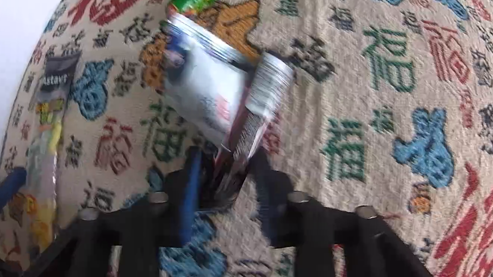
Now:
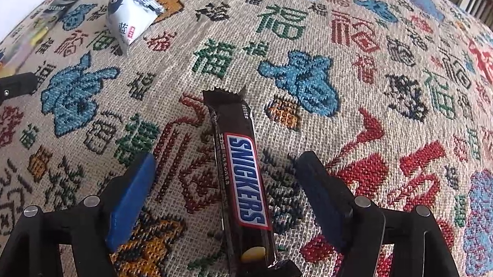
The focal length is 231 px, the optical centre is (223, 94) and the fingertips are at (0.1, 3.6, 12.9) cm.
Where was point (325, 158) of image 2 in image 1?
[445, 227]
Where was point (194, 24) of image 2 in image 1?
[295, 92]
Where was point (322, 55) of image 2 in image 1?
[437, 107]
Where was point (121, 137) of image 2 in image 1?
out of view
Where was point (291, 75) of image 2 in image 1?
[420, 151]
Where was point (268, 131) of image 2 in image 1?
[410, 226]
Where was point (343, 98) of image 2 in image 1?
[455, 158]
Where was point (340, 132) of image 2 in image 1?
[454, 198]
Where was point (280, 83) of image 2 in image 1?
[414, 166]
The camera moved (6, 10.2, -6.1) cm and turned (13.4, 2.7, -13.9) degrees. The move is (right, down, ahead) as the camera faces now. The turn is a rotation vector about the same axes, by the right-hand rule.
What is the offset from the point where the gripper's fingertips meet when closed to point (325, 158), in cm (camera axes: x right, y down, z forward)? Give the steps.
Same point in image 1: (445, 227)
Lens distortion: too large to triangulate
Depth by eye ≈ 11.8 cm
Right of the camera ≈ 5.8 cm
Down from the camera ≈ 3.6 cm
Offset = (right, down, depth) - fingertips = (5.8, 3.6, 11.8) - (0.1, 3.6, 12.9) = (5.7, 0.0, -1.1) cm
If I closed now, would that point be between the fingertips? no
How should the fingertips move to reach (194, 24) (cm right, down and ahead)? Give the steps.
Same point in image 1: (295, 92)
Lens distortion: small
Without the rotation = (295, 92) rotated by (-13.4, -2.7, 13.9) degrees = (277, 163)
Shift in y = 163 - 24 = 139 px
Pixels from centre = 163 - 94 = 69 px
Depth = (focal length × move down - pixels from centre × move ahead) / shift = (231 × 10.2 - 69 × (-6.1)) / 139 = (2356.2 - (-420.9)) / 139 = 2777.1 / 139 = 20.0 cm
Right of the camera ≈ -2.7 cm
Down from the camera ≈ -6.3 cm
Offset = (right, down, depth) - fingertips = (-2.7, -6.3, 20.0) - (0.1, 3.6, 12.9) = (-2.8, -9.9, 7.1) cm
If I closed now, would that point be between the fingertips? no
